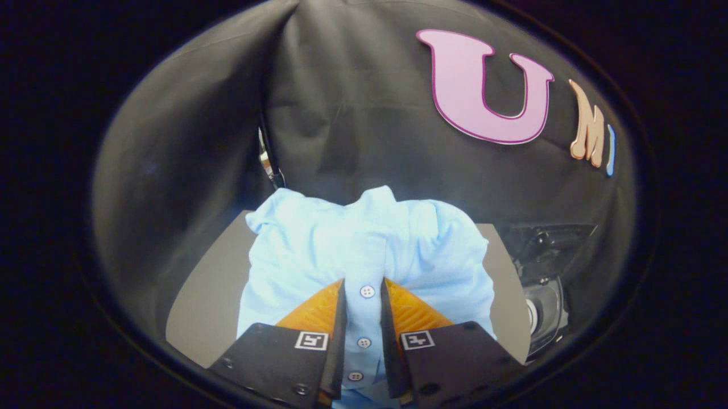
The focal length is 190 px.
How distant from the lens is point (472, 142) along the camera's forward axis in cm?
32.0

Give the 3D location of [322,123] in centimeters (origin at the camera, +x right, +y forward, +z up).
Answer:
(-9.3, 33.1, 20.6)

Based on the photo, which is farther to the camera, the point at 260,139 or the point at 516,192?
the point at 516,192

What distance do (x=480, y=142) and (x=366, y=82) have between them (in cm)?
26.9

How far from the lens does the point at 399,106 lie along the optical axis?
299mm

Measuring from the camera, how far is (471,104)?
0.862 feet

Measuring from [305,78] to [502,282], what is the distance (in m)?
0.475

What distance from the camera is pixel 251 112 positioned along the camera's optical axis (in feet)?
0.806

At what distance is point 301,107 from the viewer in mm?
301

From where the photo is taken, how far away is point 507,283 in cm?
14.3

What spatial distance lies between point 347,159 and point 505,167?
368 mm

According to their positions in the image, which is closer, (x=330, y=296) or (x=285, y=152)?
(x=330, y=296)

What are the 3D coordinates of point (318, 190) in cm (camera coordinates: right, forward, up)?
(-12.7, 45.3, 6.2)

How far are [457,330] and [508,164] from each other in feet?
1.429

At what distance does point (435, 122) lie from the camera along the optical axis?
310 mm

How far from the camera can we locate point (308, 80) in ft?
0.848

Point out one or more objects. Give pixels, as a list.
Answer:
- light-blue shirt (319, 250)
- desk (205, 301)

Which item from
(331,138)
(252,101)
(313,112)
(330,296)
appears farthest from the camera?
(331,138)
